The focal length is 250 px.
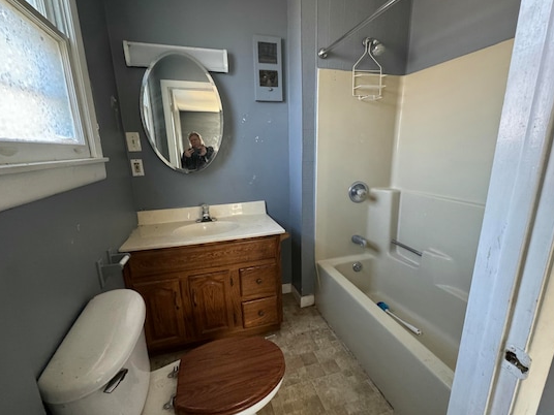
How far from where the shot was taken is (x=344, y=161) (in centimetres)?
189

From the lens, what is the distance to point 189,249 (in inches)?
58.1

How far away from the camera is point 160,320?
59.6 inches

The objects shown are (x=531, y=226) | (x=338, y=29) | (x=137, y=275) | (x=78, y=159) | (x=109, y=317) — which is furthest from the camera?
(x=338, y=29)

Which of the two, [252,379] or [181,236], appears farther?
[181,236]

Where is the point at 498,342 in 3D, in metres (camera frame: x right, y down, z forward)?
(0.41, 0.25, 0.44)

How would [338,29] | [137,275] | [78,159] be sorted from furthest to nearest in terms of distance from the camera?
[338,29] > [137,275] > [78,159]

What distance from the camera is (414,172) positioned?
73.1 inches

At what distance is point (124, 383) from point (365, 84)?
2.10 metres

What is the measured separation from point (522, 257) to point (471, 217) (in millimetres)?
1312

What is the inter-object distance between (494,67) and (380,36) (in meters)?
0.77

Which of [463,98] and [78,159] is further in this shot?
[463,98]

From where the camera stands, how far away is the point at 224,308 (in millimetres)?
1606

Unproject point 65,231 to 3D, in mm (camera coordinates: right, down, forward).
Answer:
(-699, 83, 869)

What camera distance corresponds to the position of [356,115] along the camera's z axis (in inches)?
72.9

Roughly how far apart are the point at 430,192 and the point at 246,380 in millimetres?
1638

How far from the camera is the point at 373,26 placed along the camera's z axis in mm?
1763

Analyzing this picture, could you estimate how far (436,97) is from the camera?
5.48 feet

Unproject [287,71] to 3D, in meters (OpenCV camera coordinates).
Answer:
(0.08, -0.98, 1.88)

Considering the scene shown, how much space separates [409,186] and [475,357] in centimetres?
161

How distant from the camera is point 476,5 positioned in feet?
4.72

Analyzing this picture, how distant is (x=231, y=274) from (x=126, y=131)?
3.72ft

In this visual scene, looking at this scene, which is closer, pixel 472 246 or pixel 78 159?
pixel 78 159
